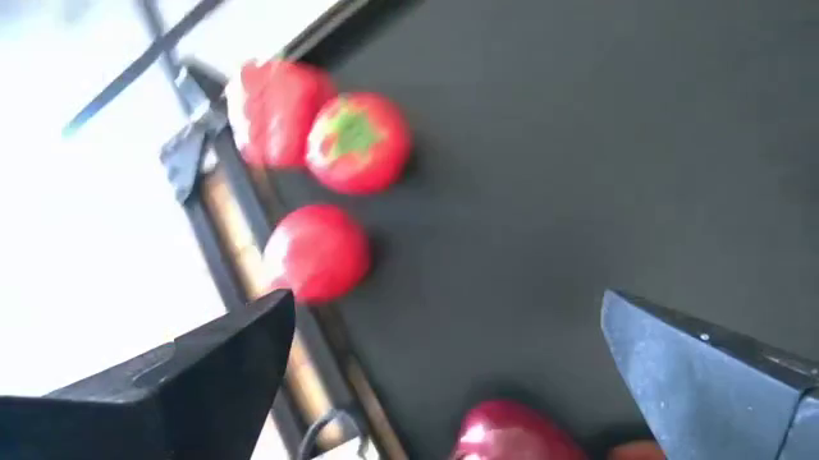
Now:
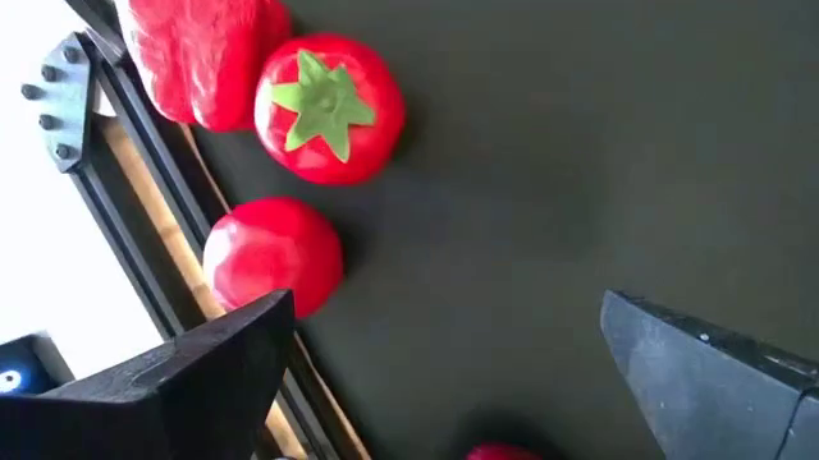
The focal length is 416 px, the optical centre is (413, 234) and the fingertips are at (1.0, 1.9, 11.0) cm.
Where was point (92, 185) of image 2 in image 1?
[196, 216]
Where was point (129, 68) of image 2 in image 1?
[229, 134]
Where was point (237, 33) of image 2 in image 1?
[301, 97]
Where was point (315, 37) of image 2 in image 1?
[352, 93]
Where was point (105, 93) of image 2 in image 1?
[211, 153]
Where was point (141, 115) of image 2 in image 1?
[233, 167]
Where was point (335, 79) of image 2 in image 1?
[363, 116]
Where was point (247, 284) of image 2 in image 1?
[297, 269]
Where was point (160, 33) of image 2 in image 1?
[255, 99]
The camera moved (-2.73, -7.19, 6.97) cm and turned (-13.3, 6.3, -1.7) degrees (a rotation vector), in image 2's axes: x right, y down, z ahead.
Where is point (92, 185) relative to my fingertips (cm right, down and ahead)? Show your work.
Match in image 1: (196, 216)
Lens distortion: small
Corrected for the turn = (196, 216) rotated by (13.3, -6.3, 1.7) degrees = (125, 104)
Parallax in y = 104 − 185 = -81 px
Pixels from centre = 104 − 234 = -130 px
Depth = (focal length × move down − pixels from centre × move ahead) ÷ parallax = (416 × (-7.19) − (-130) × 6.97) ÷ (-81) = (-2991.04 − (-906.1)) ÷ (-81) = -2084.94 ÷ (-81) = 25.7 cm
Right of the camera ≈ -20.1 cm
Down from the camera ≈ -3.0 cm
Offset = (right, down, depth) − fingertips = (-20.1, -3.0, 25.7) − (1.0, 1.9, 11.0) = (-21.1, -4.9, 14.7) cm
Is that point where the fingertips would close? no
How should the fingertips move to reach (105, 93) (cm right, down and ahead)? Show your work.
Match in image 1: (211, 153)
Lens distortion: small
Corrected for the turn = (211, 153) rotated by (13.3, -6.3, 1.7) degrees = (135, 29)
Parallax in y = 29 − 93 = -64 px
Pixels from centre = 29 − 234 = -205 px
Depth = (focal length × move down − pixels from centre × move ahead) ÷ parallax = (416 × (-7.19) − (-205) × 6.97) ÷ (-64) = (-2991.04 − (-1428.85)) ÷ (-64) = -1562.19 ÷ (-64) = 24.4 cm
Right of the camera ≈ -18.3 cm
Down from the camera ≈ -8.4 cm
Offset = (right, down, depth) − fingertips = (-18.3, -8.4, 24.4) − (1.0, 1.9, 11.0) = (-19.3, -10.3, 13.4) cm
Is that point where the fingertips would close? no
